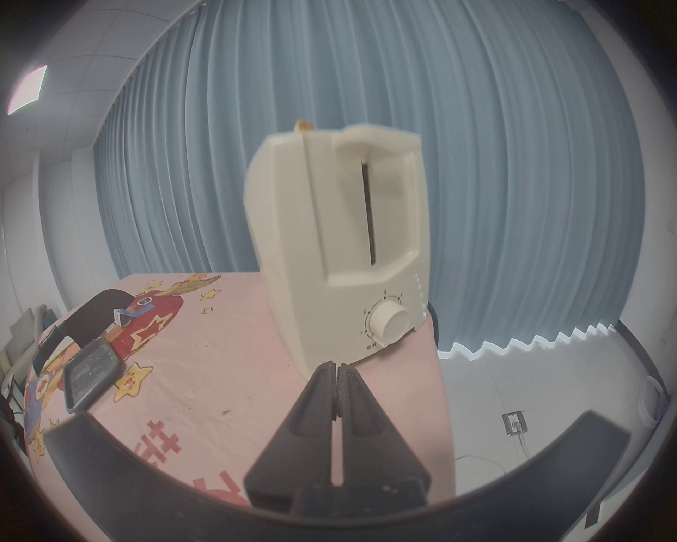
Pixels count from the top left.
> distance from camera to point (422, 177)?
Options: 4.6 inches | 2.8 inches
4.6 inches
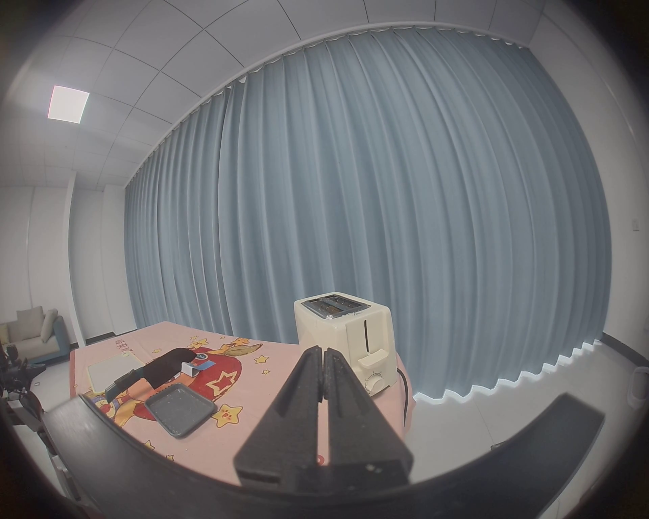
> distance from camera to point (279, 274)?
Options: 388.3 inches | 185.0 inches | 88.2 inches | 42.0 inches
42.0 inches
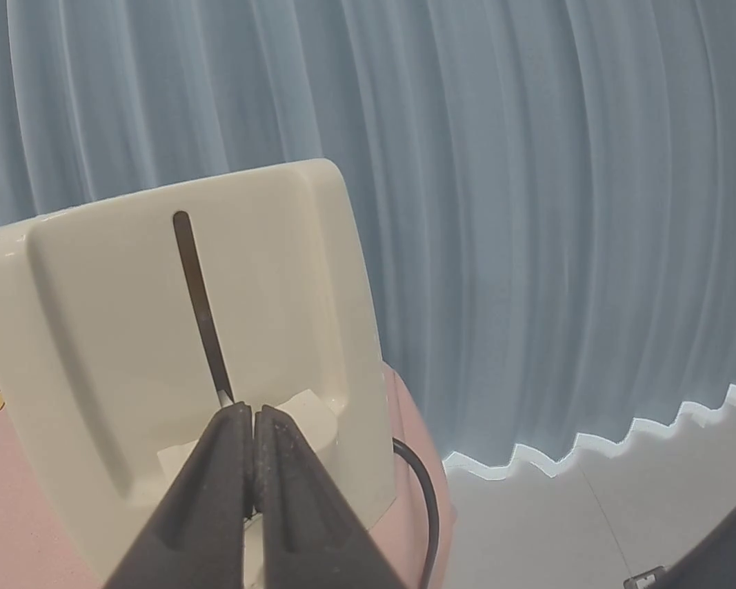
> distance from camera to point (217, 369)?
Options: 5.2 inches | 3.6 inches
3.6 inches
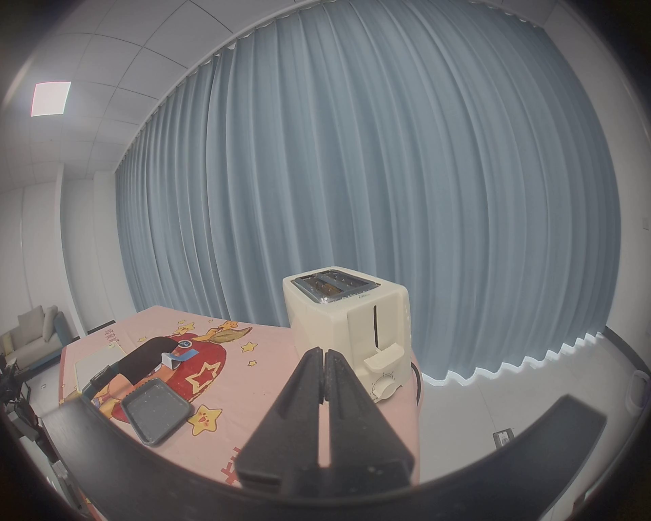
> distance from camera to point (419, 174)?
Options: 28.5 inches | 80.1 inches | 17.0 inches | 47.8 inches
28.5 inches
